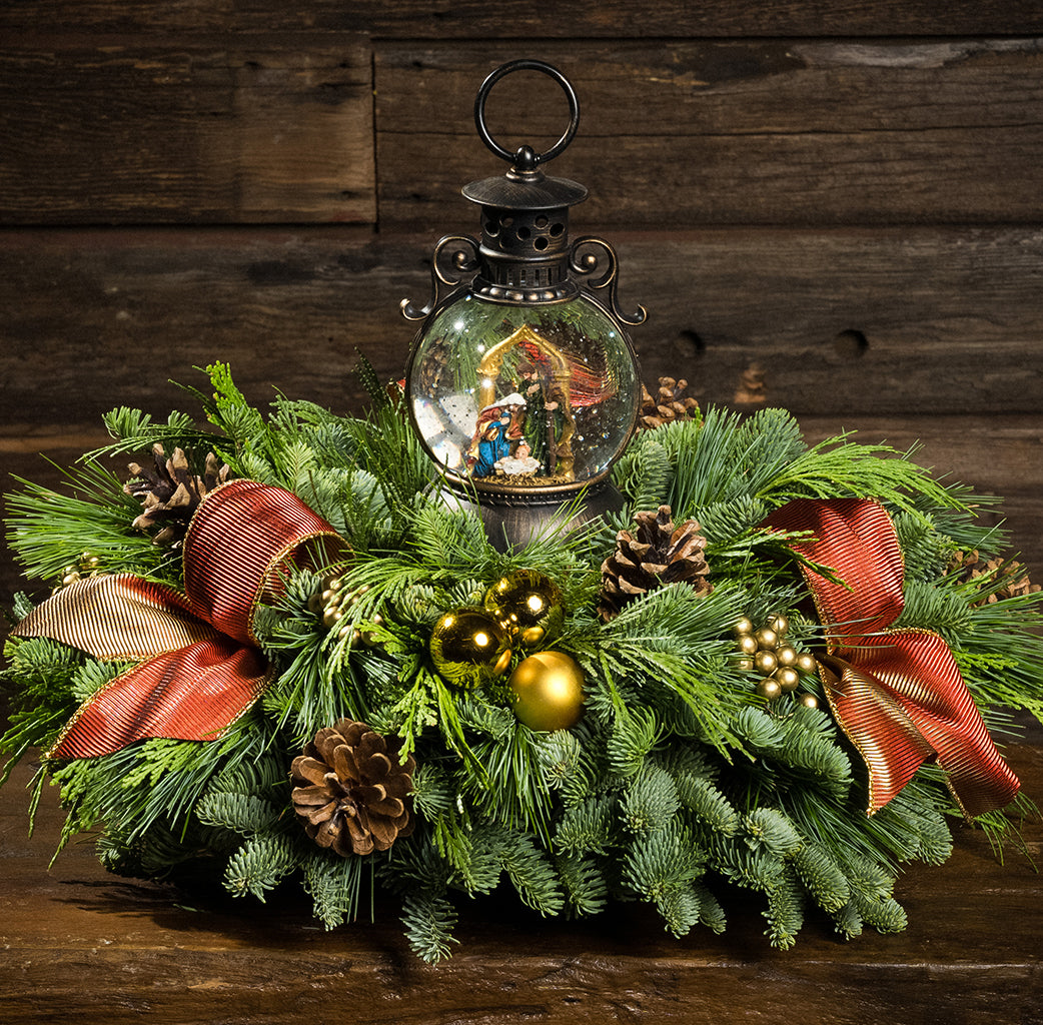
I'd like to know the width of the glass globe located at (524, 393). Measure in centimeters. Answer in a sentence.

The real width of the glass globe located at (524, 393) is roughly 12.3 cm.

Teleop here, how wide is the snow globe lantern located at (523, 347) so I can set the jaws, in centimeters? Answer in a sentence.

The estimated width of the snow globe lantern located at (523, 347) is 11.6 cm.

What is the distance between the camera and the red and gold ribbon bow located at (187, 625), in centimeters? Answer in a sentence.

The red and gold ribbon bow located at (187, 625) lies at roughly 93.6 cm from the camera.

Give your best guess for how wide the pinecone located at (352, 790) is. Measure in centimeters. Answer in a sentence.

Width-wise, the pinecone located at (352, 790) comes in at 6.1 cm.

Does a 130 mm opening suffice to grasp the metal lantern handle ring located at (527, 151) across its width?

yes

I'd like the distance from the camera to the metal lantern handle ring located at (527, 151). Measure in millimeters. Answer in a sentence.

The camera sees the metal lantern handle ring located at (527, 151) at a depth of 959 mm.

